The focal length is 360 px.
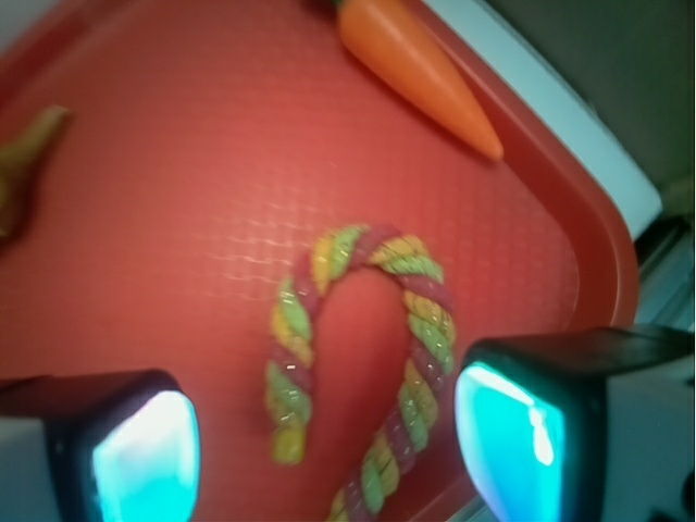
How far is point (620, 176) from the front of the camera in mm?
163

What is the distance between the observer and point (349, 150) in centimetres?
16.2

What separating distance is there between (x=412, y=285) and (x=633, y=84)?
13.0cm

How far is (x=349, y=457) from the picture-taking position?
0.15 m

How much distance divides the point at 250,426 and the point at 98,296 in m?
0.09

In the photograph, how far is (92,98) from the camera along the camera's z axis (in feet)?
0.54

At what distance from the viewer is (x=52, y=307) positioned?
0.15 metres

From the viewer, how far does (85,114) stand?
0.16 m

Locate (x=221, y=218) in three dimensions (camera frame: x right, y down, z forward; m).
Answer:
(-0.048, -0.021, 0.159)

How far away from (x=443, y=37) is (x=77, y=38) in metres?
0.18

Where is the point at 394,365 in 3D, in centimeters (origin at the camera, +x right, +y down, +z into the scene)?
(2.7, 4.2, 15.2)

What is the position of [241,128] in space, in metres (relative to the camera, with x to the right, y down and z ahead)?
(-0.041, -0.063, 0.163)

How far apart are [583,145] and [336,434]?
17.6cm

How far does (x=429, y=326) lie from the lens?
0.459 ft

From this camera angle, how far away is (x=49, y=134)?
0.528ft

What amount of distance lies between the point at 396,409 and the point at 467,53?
15.3 centimetres

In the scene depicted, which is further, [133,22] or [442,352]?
[133,22]

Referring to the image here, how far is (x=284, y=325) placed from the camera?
141mm

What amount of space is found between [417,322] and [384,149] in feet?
0.26
